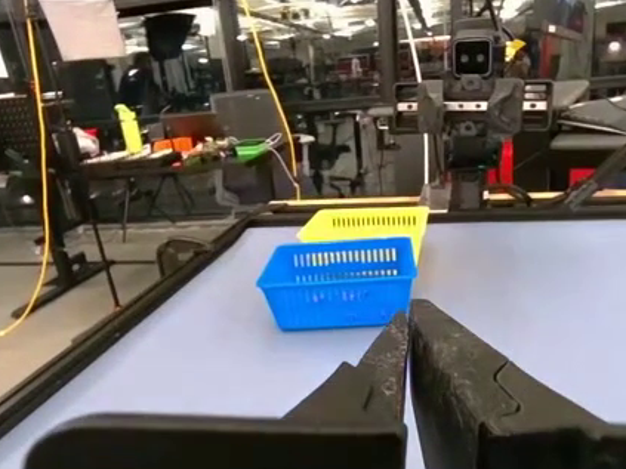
which is nearer, the spot at pixel <335, 42> or the spot at pixel <395, 361>
Reply in plain English. Between the spot at pixel <395, 361> and the spot at pixel <335, 42>, the nearer to the camera turns out to be the spot at pixel <395, 361>.
How far is the spot at pixel <250, 39> from where the picture was taken? Reply in plain English. Seen from the camera, the spot at pixel <250, 39> lies at a depth of 356.6 centimetres.
Is the spot at pixel <372, 308> set back farther from the camera than the spot at pixel <135, 126>? Yes or no? No
Depth of the spot at pixel <497, 246> from the viewer? Reply in plain English. Along the camera's viewing axis, the spot at pixel <497, 246> is 61.6 centimetres out.
Where along the depth axis is the spot at pixel <443, 107>, counting from the camera? Reply in plain English. Seen from the camera, the spot at pixel <443, 107> lies at a depth of 52.7 centimetres.
distance the spot at pixel <335, 42> and the spot at pixel <372, 308>
Reply in plain English. Between the spot at pixel <335, 42> and the spot at pixel <372, 308>, the distance is 335.1 centimetres.
